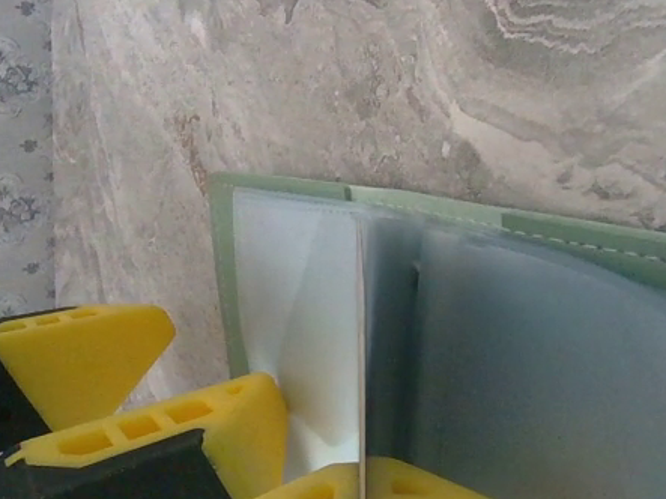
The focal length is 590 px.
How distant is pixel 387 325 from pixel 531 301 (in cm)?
3.5

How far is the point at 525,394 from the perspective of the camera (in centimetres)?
9.4

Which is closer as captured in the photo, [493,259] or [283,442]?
[493,259]

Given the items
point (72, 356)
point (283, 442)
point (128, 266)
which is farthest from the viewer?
point (128, 266)

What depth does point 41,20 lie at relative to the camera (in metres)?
0.521

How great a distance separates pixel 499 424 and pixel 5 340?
175 mm

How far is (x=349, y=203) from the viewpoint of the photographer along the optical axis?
0.451 ft

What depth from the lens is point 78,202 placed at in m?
0.420

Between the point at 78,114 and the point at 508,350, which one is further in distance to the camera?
the point at 78,114

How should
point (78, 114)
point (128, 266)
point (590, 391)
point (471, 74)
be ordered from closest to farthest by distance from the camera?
point (590, 391) → point (471, 74) → point (128, 266) → point (78, 114)

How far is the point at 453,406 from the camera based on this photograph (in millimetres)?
108

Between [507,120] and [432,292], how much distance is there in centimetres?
3.4

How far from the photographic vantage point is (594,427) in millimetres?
83

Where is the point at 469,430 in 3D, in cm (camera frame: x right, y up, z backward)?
(2.5, -3.3, -10.5)

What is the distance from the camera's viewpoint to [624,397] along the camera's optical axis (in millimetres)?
79

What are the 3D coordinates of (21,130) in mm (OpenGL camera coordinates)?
(-278, 107, -536)

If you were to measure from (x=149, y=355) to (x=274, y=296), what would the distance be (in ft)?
0.303

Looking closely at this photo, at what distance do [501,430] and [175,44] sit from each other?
200mm

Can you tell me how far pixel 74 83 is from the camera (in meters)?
0.411

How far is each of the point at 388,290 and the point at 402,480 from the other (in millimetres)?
44

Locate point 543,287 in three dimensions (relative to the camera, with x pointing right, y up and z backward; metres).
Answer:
(0.033, -0.006, -0.090)

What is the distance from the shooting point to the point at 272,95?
17.1 cm

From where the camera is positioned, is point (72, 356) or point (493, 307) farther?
point (72, 356)
